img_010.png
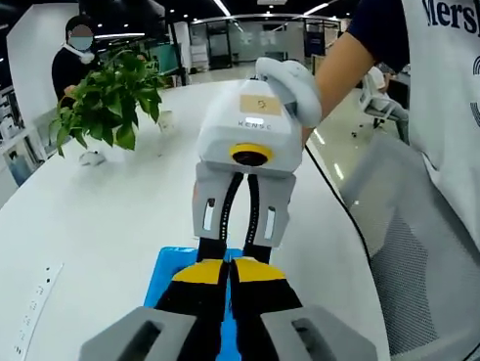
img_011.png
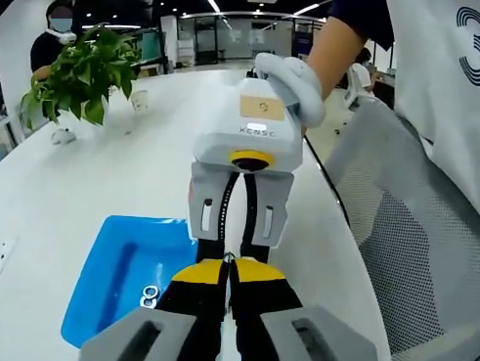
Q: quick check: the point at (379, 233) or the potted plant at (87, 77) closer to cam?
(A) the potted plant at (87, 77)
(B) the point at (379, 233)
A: (B) the point at (379, 233)
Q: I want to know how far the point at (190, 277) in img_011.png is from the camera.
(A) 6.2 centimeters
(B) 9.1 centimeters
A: (B) 9.1 centimeters
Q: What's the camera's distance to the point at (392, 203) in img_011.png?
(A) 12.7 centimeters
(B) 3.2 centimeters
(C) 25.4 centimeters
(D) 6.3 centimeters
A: (C) 25.4 centimeters
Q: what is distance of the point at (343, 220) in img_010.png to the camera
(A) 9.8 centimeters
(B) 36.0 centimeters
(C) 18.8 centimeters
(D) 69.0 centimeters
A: (B) 36.0 centimeters
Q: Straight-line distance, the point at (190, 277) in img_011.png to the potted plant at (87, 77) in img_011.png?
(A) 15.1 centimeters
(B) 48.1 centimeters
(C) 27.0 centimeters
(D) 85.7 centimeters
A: (B) 48.1 centimeters
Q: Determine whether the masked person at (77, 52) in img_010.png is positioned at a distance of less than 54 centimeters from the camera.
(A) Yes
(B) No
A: (B) No
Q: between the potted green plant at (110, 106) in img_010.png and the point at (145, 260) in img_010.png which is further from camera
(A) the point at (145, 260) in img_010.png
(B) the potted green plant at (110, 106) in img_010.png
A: (B) the potted green plant at (110, 106) in img_010.png
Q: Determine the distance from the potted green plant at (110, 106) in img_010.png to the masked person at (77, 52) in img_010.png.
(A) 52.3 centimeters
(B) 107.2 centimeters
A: (B) 107.2 centimeters
